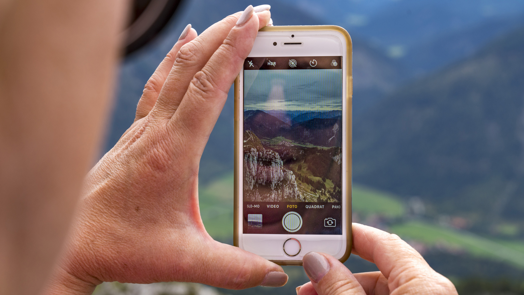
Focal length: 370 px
The gold phone case at pixel (348,137) width?
a. 3.2 centimeters
b. 6.8 centimeters
b
Ignore everything else; how wide is the smartphone at pixel (294,143)?
a. 6.8 centimeters
b. 14.9 centimeters
c. 3.1 centimeters
d. 32.6 centimeters
a
I'm curious how long the gold phone case at pixel (348,137) is.
a. 14.0 centimeters
b. 28.6 centimeters
c. 58.5 centimeters
a
How long is the smartphone at pixel (294,143) from one end to the other?
a. 131.4 centimeters
b. 62.3 centimeters
c. 29.5 centimeters
d. 14.0 centimeters
d
need distance the smartphone at pixel (294,143) to the gold phone case at pixel (348,137)
3.2 centimeters
